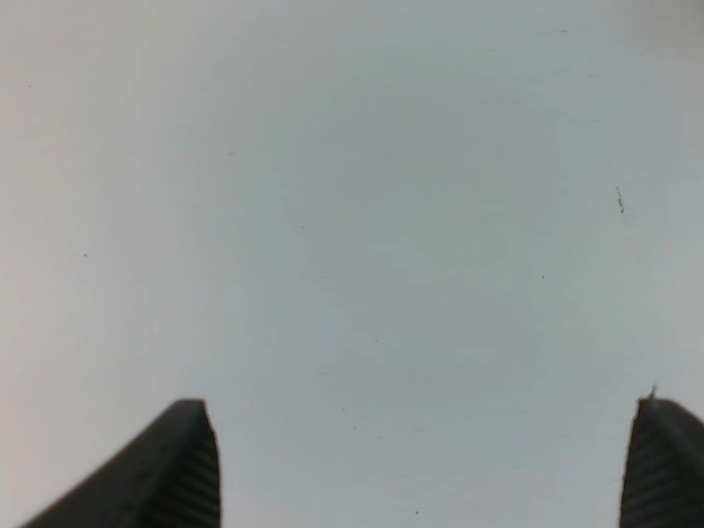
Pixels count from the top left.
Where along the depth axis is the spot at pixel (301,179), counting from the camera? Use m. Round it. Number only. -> 0.38
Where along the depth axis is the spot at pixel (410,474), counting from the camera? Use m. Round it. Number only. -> 0.27
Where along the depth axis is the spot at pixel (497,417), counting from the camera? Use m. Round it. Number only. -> 0.29
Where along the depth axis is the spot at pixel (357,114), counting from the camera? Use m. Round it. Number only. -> 0.42
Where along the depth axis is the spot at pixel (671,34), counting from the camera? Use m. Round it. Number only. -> 0.45
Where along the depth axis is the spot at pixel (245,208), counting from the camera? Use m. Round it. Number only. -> 0.37
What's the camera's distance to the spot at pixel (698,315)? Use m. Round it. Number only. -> 0.31
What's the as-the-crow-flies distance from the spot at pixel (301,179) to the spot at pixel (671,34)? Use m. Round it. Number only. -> 0.22
